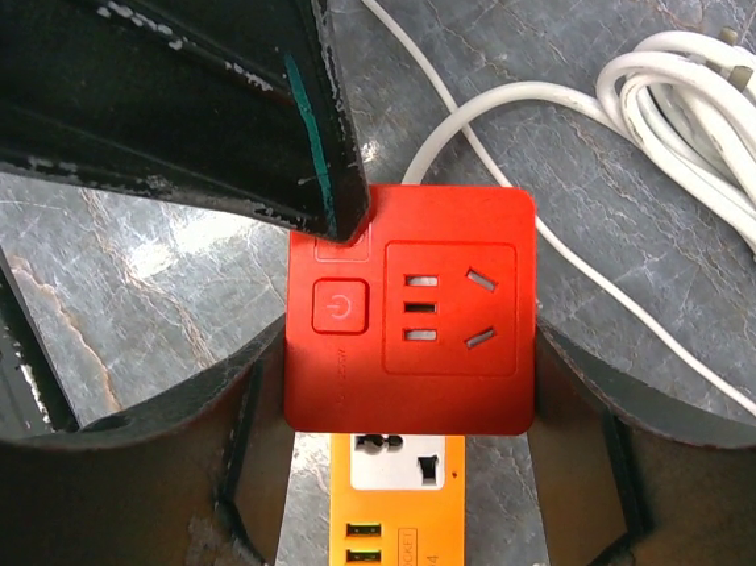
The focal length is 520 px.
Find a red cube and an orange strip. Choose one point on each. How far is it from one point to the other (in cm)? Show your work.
Red cube: at (411, 312), depth ≈ 12.1 cm
Orange strip: at (397, 498), depth ≈ 17.1 cm
Offset across the image ≈ 6.8 cm
Depth offset = 17.1 - 12.1 = 5.0 cm
Distance = sqrt(offset across the image^2 + depth offset^2) = sqrt(6.8^2 + 5.0^2) = 8.4 cm
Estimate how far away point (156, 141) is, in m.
0.08
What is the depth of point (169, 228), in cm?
21.8
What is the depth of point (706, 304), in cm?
21.8
